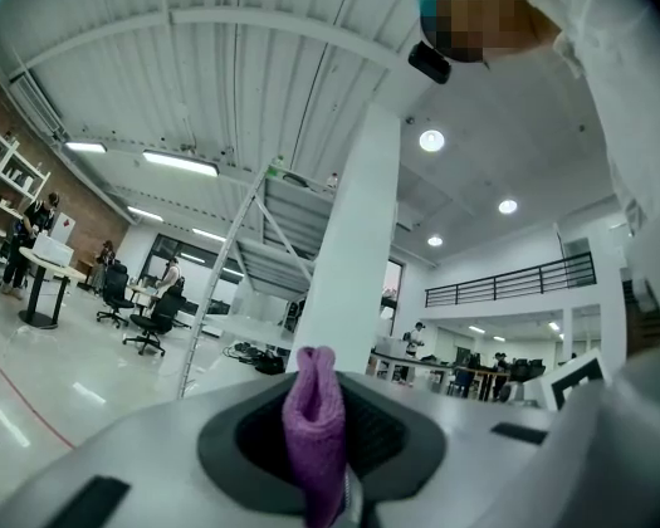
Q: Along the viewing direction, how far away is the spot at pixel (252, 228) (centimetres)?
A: ~414.4 cm
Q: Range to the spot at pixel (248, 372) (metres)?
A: ~1.273 m
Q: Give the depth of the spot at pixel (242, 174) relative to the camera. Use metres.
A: ~2.399 m
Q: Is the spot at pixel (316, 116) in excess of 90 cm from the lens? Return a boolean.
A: true
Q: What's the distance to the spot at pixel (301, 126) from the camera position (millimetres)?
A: ~1683 mm
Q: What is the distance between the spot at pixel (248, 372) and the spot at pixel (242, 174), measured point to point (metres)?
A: ~2.487 m
